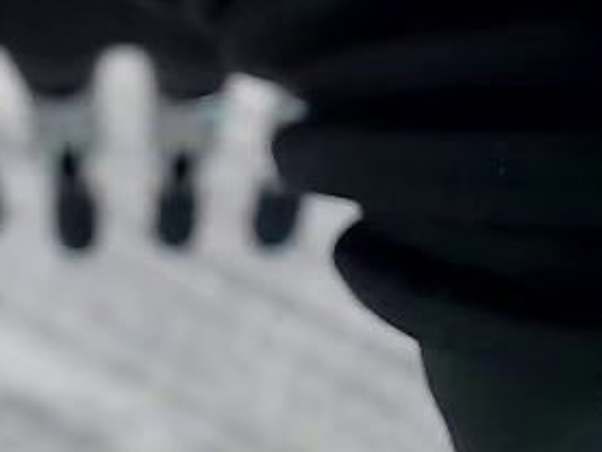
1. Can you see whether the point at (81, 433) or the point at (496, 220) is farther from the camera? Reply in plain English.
Comparing the point at (496, 220) and the point at (81, 433), the more distant object is the point at (81, 433).
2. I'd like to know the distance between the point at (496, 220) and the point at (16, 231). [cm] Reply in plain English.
The estimated distance from the point at (16, 231) to the point at (496, 220) is 29.7 centimetres.
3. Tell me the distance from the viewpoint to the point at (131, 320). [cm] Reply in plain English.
From where the picture was taken, the point at (131, 320) is about 31.0 centimetres away.
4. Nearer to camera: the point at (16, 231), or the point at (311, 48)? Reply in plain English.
Comparing the point at (16, 231) with the point at (311, 48), the nearer to the camera is the point at (311, 48).
